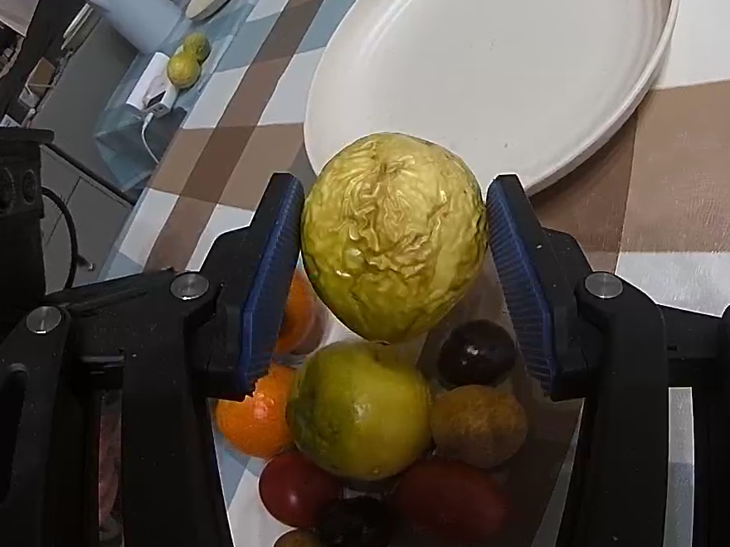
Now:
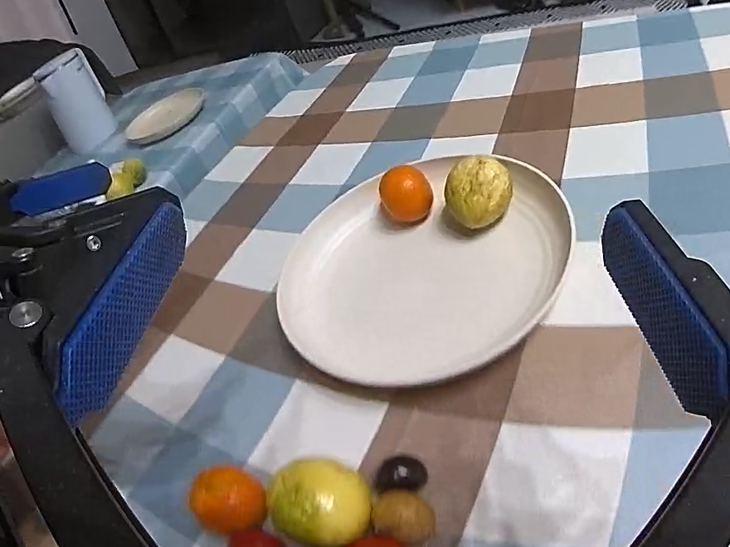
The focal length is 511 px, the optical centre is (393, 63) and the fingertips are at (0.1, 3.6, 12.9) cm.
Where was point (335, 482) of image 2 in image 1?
[367, 385]
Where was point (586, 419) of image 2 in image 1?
out of view
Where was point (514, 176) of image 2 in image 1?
out of view
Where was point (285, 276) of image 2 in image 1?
[315, 93]
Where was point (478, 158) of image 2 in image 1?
out of view
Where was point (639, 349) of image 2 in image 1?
out of view
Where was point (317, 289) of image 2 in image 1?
[356, 102]
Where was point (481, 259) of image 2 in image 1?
[554, 14]
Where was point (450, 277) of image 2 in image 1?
[518, 46]
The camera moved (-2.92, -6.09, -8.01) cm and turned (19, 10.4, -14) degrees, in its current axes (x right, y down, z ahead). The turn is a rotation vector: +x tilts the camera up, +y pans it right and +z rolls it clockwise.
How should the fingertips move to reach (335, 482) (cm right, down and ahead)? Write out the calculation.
Same point in image 1: (367, 385)
Lens distortion: large, but it has little effect on this depth
Without the rotation = (367, 385) rotated by (-19, -10.4, 14) degrees = (108, 686)
Shift in x = 108 − 335 = -227 px
Pixels from centre = 108 − 393 = -285 px
Depth = (focal length × move right − pixels from centre × move ahead) ÷ shift = (511 × (-2.92) − (-285) × (-8.01)) ÷ (-227) = (-1492.12 − 2282.85) ÷ (-227) = -3774.97 ÷ (-227) = 16.6 cm
Right of the camera ≈ -2.5 cm
Down from the camera ≈ 18.4 cm
Offset = (right, down, depth) − fingertips = (-2.5, 18.4, 16.6) − (0.1, 3.6, 12.9) = (-2.6, 14.8, 3.7) cm
Between the fingers? no
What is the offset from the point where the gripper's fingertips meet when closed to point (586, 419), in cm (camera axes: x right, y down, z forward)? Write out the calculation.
Same point in image 1: out of view, so can't triangulate
Estimated depth ≈ 19.2 cm
Right of the camera ≈ 9.5 cm
Down from the camera ≈ 17.5 cm
Offset = (right, down, depth) − fingertips = (9.5, 17.5, 19.2) − (0.1, 3.6, 12.9) = (9.4, 13.9, 6.3) cm
Between the fingers? no
